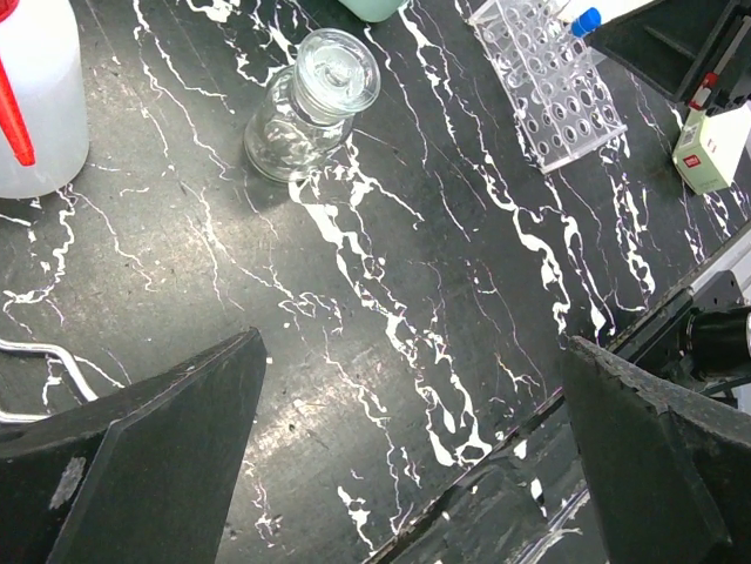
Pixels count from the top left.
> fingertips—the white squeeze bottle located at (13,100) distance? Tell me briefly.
Approximately 11.6 cm.
